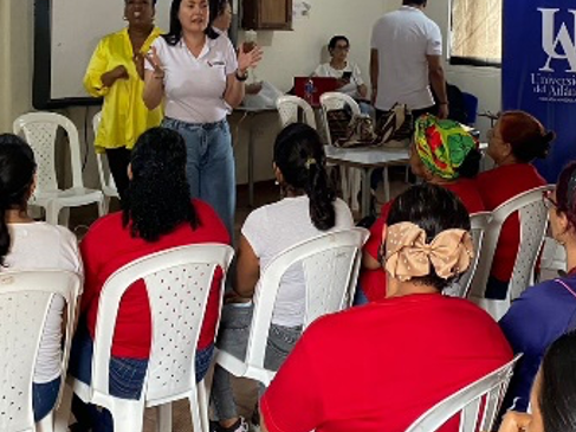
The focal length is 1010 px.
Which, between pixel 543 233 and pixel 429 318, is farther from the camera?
pixel 543 233

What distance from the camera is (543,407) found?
1381 mm

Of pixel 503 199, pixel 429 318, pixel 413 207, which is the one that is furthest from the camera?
pixel 503 199

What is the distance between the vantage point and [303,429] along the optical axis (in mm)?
1899

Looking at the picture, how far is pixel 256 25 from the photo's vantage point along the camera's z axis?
7533 mm

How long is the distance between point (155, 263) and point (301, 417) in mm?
846

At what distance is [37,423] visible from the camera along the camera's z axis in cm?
260

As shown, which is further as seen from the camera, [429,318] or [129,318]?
[129,318]

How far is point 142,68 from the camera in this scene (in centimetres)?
445

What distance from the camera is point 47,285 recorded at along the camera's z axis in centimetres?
242

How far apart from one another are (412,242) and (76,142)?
4.03 m

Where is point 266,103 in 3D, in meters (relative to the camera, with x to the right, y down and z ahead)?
(-0.15, -0.82, 7.29)

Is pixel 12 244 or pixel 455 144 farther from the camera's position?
pixel 455 144

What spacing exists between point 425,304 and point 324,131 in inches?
210

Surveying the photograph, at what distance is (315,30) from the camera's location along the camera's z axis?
8.42 meters

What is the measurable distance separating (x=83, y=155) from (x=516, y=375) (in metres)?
4.84

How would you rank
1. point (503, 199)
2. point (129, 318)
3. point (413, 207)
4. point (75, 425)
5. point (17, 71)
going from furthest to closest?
point (17, 71)
point (503, 199)
point (75, 425)
point (129, 318)
point (413, 207)

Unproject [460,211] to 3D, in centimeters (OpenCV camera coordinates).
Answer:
(39, -1, 225)

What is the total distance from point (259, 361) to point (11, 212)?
33.3 inches

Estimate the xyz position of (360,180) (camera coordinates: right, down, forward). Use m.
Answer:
(0.49, -0.24, 6.89)

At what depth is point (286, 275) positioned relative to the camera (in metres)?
2.89

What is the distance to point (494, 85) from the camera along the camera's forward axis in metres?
8.52

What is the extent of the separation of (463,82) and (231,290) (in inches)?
233
